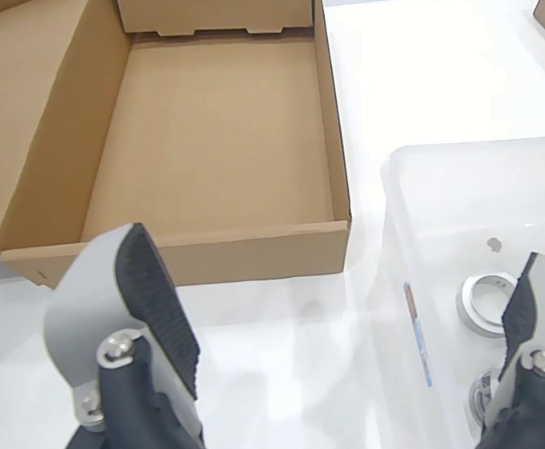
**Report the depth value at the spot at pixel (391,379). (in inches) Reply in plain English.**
About 9.5 inches from the camera.

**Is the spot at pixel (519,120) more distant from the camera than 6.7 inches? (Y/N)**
Y

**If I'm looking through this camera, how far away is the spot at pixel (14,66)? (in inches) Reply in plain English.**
It's 13.5 inches away.

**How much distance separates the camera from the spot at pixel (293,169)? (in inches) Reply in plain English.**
13.2 inches from the camera.

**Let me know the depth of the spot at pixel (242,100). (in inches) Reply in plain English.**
The spot at pixel (242,100) sits about 15.1 inches away.

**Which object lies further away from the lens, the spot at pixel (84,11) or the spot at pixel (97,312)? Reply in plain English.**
The spot at pixel (84,11) is further away.

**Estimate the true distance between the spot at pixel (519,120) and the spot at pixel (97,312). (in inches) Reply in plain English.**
It comes to 15.7 inches.

